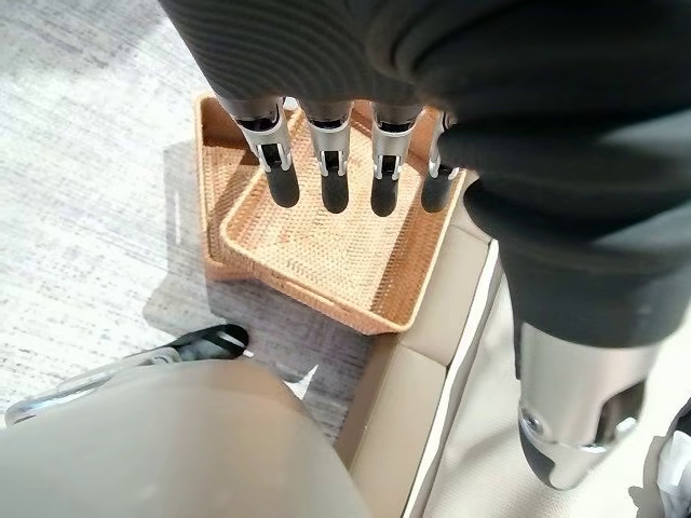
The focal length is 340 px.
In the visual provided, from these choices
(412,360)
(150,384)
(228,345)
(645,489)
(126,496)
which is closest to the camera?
(126,496)

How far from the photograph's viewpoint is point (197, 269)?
0.586 m

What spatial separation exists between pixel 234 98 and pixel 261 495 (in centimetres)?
13.3

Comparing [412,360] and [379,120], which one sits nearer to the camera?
[379,120]

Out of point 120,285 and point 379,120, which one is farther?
point 120,285

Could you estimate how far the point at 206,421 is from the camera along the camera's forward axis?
15.7 cm

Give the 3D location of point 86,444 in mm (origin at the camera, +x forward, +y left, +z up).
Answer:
(138, 108, -68)

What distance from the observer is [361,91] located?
0.266 ft

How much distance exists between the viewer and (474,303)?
478 millimetres

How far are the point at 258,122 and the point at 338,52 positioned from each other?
6.4 centimetres

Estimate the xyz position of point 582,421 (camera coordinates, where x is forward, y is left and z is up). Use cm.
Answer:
(6.4, -4.4, -2.7)

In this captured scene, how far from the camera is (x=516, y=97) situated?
47 millimetres

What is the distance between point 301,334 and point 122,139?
45.7cm

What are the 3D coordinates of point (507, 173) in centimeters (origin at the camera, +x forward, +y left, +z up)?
(5.2, -2.4, 1.6)

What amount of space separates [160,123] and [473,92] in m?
0.704

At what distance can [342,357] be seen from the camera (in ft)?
2.132

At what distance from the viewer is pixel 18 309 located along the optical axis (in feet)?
1.626

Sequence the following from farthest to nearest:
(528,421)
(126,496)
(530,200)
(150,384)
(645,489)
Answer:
(645,489) → (150,384) → (126,496) → (528,421) → (530,200)

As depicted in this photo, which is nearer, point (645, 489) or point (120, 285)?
point (645, 489)

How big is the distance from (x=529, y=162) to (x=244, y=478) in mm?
140

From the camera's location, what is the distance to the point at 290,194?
176 mm

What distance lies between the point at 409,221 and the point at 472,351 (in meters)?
0.251

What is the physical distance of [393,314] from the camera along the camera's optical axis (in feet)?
1.610
